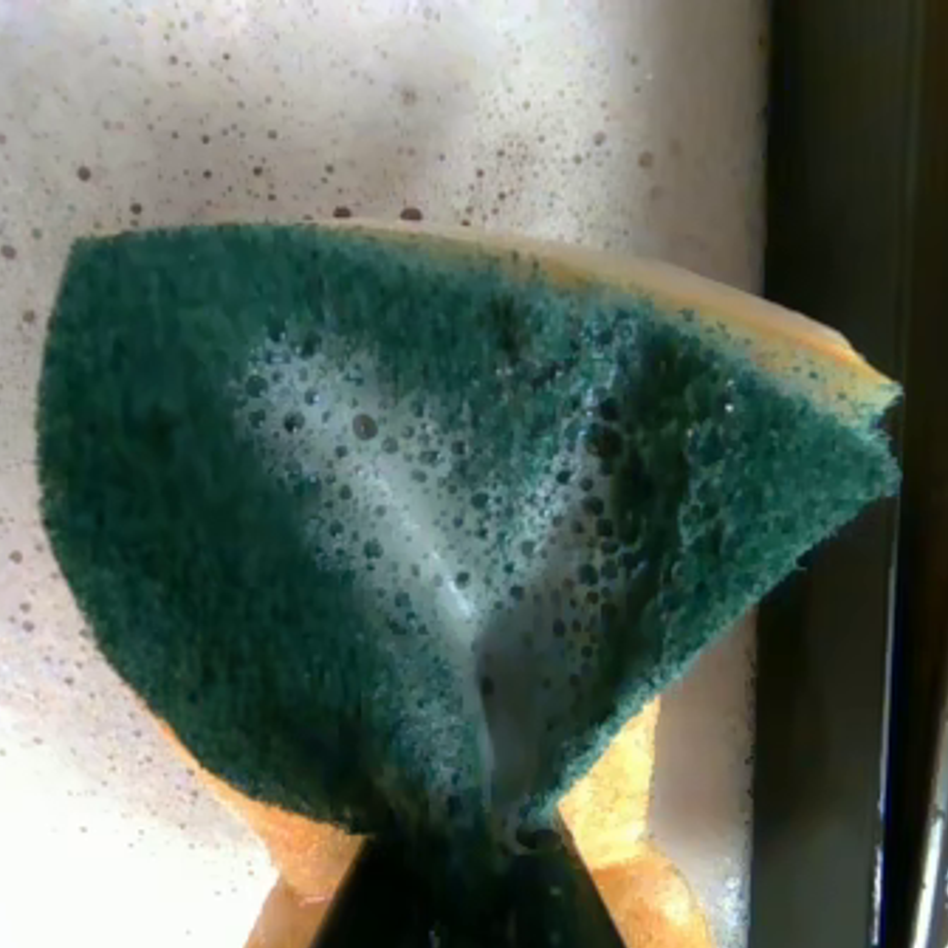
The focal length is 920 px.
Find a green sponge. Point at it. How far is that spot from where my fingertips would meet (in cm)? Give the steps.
Where the fingertips would meet: at (468, 834), depth ≈ 9.5 cm
Green sponge: at (450, 537), depth ≈ 8.2 cm
Forward = object depth - fingertip depth = 8.2 - 9.5 = -1.3 cm
Right of the fingertips ≈ -0.2 cm
Down from the fingertips ≈ -3.1 cm
Total distance = √(forward² + right² + down²) = √((-1.3)² + (-0.2)² + (-3.1)²) = 3.4 cm
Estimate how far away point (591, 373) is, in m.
0.081
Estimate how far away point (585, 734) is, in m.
0.081
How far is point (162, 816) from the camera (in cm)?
14.4
